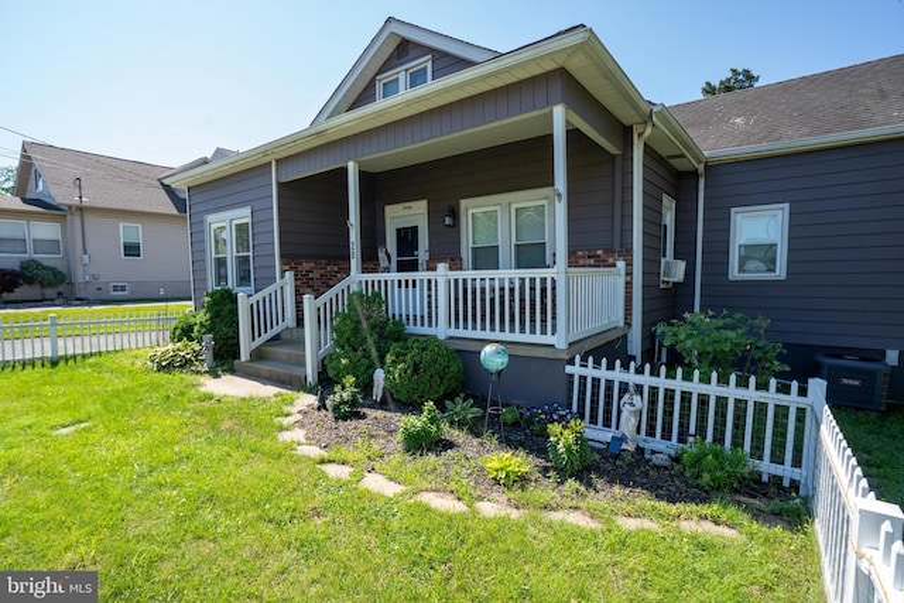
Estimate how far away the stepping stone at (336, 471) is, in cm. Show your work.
Edge pixels: (319, 465), (353, 470)
Actual size ≈ 26.9 cm
Apparent size = √((353 − 319)² + (470 − 465)²) = 34 px
Focal length ≈ 440 px
Distance from the camera = focal length × actual size / apparent size = 440 × 26.9 / 34 = 348.1 cm
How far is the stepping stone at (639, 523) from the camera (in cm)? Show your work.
Edge pixels: (615, 521), (658, 526)
Actual size ≈ 27.1 cm
Apparent size = √((658 − 615)² + (526 − 521)²) = 43 px
Distance from the camera = focal length × actual size / apparent size = 440 × 27.1 / 43 = 277.3 cm
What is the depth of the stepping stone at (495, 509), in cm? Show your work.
Edge pixels: (475, 506), (521, 514)
Actual size ≈ 30.7 cm
Apparent size = √((521 − 475)² + (514 − 506)²) = 47 px
Distance from the camera = focal length × actual size / apparent size = 440 × 30.7 / 47 = 287.4 cm
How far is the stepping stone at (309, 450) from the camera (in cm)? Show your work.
Edge pixels: (295, 448), (326, 454)
Actual size ≈ 27.8 cm
Apparent size = √((326 − 295)² + (454 − 448)²) = 32 px
Distance from the camera = focal length × actual size / apparent size = 440 × 27.8 / 32 = 382.2 cm
